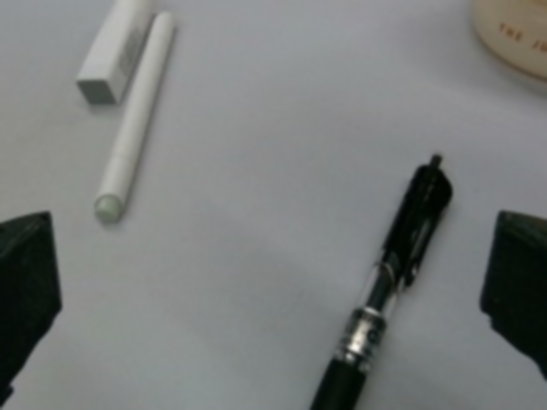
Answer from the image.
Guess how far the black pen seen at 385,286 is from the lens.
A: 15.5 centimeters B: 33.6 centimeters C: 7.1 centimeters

A

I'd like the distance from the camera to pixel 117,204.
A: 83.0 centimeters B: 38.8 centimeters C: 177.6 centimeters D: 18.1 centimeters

D

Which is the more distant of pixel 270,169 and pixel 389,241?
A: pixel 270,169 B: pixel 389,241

A

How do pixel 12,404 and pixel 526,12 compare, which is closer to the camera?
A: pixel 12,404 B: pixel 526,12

A

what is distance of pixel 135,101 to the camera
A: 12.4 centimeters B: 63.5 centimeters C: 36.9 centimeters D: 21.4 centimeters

D

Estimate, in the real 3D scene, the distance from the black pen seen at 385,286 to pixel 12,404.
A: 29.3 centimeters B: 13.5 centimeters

B

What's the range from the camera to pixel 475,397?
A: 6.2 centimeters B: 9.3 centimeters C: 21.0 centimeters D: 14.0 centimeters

D

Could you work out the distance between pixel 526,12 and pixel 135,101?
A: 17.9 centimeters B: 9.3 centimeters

A

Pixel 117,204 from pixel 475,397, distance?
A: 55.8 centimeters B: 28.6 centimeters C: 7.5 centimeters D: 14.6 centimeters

D

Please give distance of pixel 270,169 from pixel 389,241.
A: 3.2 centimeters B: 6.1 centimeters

B

